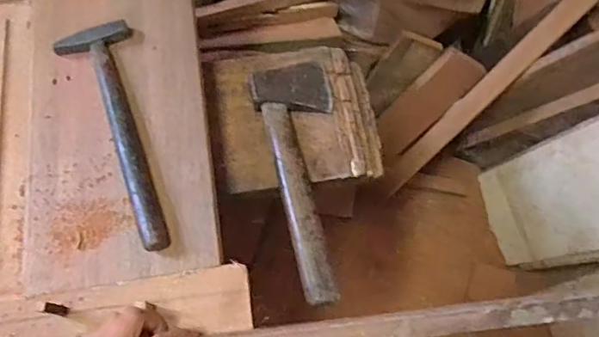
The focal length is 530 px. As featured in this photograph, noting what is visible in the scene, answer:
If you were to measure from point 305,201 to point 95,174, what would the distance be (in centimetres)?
24.1

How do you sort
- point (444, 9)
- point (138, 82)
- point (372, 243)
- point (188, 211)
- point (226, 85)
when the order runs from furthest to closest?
point (372, 243), point (444, 9), point (226, 85), point (138, 82), point (188, 211)

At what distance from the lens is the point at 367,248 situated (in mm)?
1374

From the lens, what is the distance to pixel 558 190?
1111mm

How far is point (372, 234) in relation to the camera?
4.486ft

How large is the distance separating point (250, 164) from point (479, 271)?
0.781 meters

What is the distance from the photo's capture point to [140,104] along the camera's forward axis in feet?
2.033

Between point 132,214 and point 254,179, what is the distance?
0.162 metres

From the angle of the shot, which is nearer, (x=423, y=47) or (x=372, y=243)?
(x=423, y=47)

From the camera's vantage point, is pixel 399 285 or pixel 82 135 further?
pixel 399 285

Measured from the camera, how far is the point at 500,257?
4.662 ft

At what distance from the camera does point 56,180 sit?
0.596 meters

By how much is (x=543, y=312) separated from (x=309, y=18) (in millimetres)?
766

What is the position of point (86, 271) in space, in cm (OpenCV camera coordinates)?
(-22.2, 10.7, 55.5)

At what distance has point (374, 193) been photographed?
1343mm

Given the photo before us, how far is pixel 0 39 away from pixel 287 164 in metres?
0.399

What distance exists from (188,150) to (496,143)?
94.8cm

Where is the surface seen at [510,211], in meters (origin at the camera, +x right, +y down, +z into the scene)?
(0.512, 0.103, 1.290)

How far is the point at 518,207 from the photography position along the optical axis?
1260 millimetres

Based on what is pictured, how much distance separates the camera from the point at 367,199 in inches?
52.73

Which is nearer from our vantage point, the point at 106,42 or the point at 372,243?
the point at 106,42

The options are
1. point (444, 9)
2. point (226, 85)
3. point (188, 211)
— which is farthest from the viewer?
point (444, 9)

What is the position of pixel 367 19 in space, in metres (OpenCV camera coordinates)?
(0.144, -0.319, 1.138)
